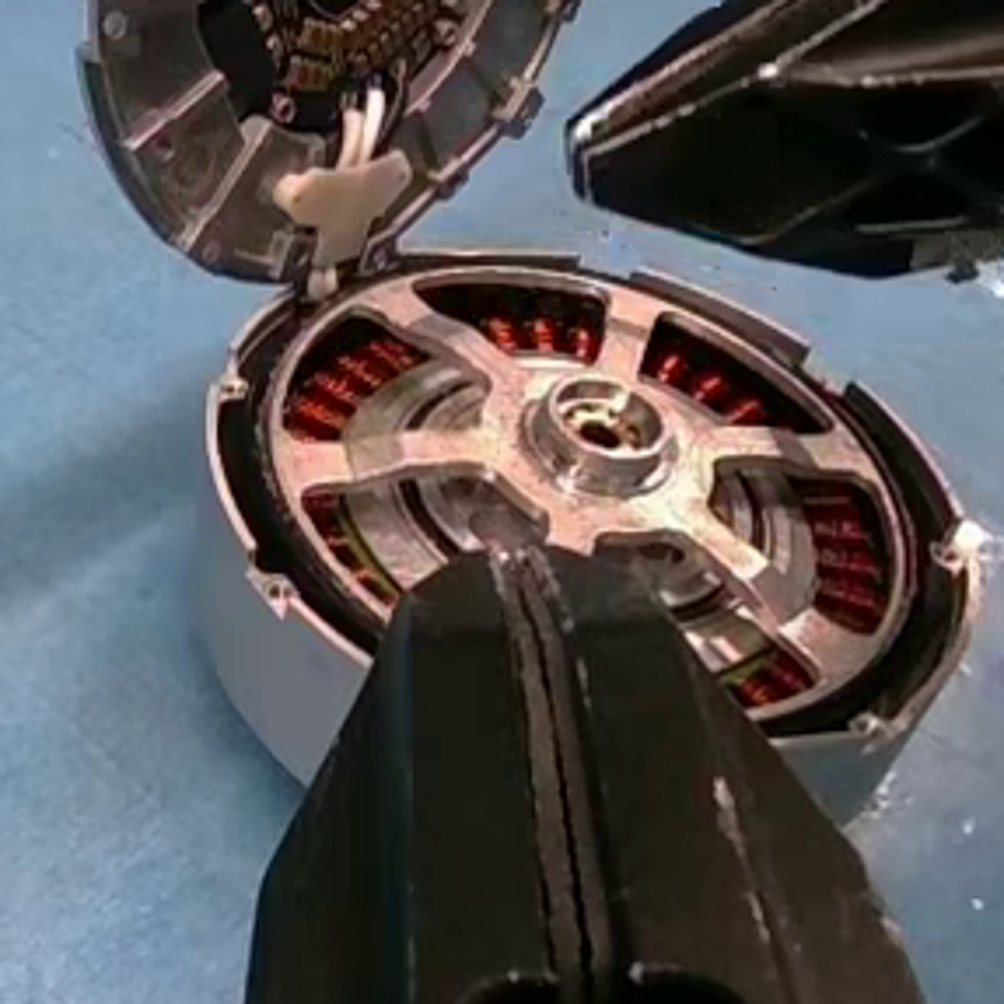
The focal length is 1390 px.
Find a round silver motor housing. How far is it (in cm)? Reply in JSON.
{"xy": [295, 610], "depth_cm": 14.4}
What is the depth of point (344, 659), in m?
0.142
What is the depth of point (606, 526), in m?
0.164
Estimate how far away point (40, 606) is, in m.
0.182
